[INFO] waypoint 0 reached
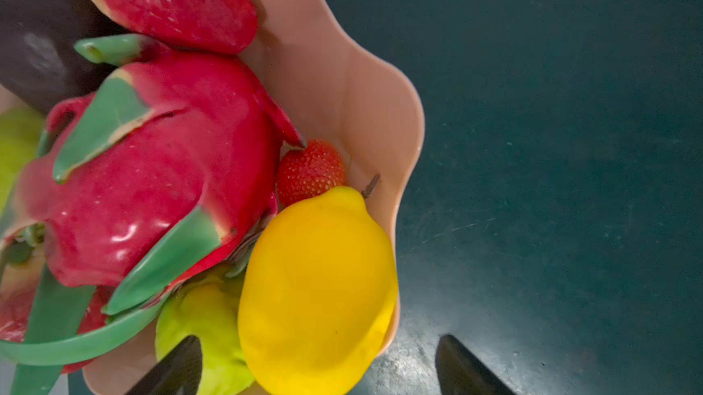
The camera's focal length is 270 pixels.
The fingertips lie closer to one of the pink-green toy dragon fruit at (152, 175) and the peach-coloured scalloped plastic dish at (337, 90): the pink-green toy dragon fruit.
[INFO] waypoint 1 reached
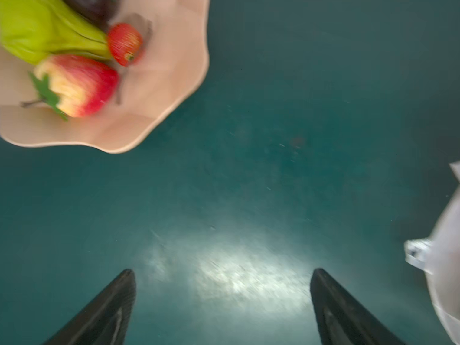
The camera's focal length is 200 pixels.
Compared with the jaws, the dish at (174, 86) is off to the left.
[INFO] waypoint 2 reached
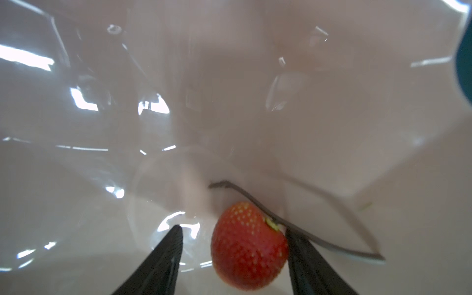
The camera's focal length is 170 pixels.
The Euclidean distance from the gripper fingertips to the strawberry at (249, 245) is 1.9 cm.
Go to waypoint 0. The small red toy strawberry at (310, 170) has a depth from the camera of 13.2 cm.
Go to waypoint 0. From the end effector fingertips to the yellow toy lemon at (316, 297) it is 1.9 cm.
